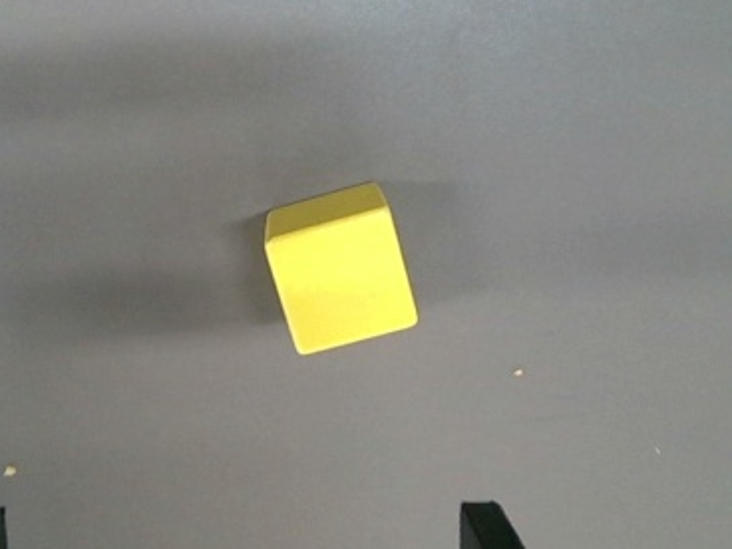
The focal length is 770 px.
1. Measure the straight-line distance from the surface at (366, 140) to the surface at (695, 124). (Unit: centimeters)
13.7 cm
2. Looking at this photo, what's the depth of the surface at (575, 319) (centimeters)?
35.8 cm
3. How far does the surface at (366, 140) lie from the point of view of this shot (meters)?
0.323 m
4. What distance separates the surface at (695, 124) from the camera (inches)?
13.1 in
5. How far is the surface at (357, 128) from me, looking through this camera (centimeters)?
32.1 cm
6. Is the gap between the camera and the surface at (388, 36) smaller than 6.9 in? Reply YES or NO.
NO
